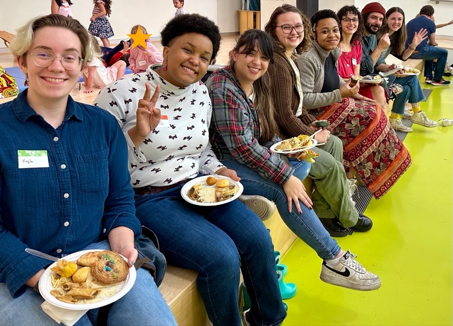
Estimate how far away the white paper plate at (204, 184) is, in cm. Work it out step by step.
Edge pixels: (180, 190), (243, 190)
Physical span ~ 28.4 cm
Apparent span = 243 - 180 = 63 px
Focal length ~ 390 px
Distance = focal length * physical span / apparent span = 390 * 28.4 / 63 = 175.8 cm
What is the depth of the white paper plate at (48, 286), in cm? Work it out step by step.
Edge pixels: (38, 291), (134, 267)
Physical span ~ 28.2 cm
Apparent span = sqrt((134 - 38)**2 + (291 - 267)**2) = 99 px
Distance = focal length * physical span / apparent span = 390 * 28.2 / 99 = 111.1 cm
